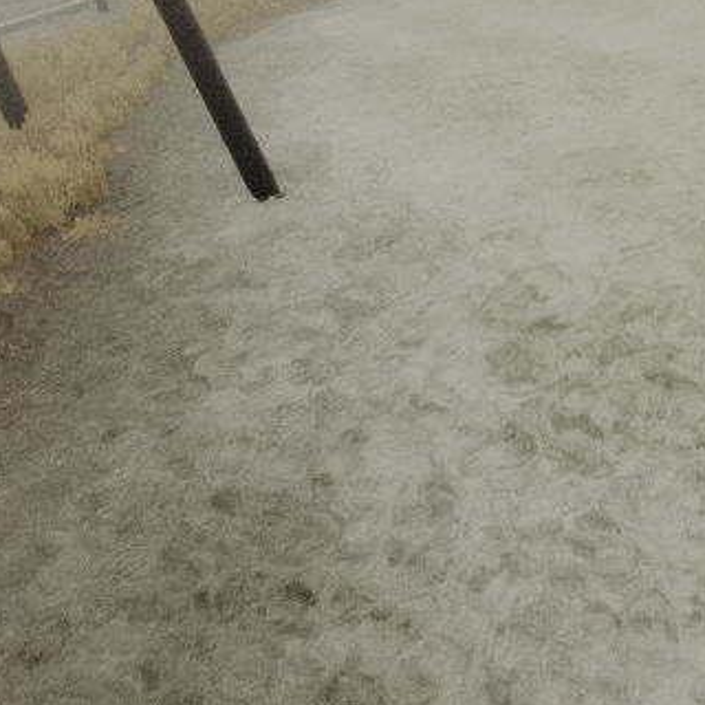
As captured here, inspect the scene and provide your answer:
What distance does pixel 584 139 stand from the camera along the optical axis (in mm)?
7582

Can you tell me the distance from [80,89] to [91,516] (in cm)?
710

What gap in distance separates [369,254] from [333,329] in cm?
111

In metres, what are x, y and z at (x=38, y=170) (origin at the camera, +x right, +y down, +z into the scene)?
(-2.77, -1.64, 7.16)

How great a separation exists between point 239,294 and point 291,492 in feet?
7.62

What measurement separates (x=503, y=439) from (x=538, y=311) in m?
1.38

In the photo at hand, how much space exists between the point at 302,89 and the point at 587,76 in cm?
392

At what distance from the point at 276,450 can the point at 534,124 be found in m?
5.59

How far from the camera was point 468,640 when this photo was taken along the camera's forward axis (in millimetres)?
3145

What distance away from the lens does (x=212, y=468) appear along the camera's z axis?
438cm

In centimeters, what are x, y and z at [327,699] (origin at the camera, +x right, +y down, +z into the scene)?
(-9, 151, 307)

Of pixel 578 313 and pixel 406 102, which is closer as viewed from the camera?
pixel 578 313

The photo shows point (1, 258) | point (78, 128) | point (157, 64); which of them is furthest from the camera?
point (157, 64)

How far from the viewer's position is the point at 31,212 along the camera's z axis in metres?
7.38

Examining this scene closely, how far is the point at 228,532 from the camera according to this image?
3952 mm

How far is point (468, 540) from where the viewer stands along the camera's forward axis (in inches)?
141

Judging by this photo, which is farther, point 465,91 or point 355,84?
point 355,84

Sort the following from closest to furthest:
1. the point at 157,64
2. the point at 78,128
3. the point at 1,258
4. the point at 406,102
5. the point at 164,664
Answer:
the point at 164,664, the point at 1,258, the point at 78,128, the point at 406,102, the point at 157,64

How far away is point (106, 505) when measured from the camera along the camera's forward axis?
4.29 m

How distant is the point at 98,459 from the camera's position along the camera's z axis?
4622 millimetres

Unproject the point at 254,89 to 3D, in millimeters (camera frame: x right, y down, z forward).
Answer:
(-1271, -3677, 10480)

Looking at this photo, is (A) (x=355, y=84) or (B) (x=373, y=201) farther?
(A) (x=355, y=84)

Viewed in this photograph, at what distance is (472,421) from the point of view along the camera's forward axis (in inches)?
170
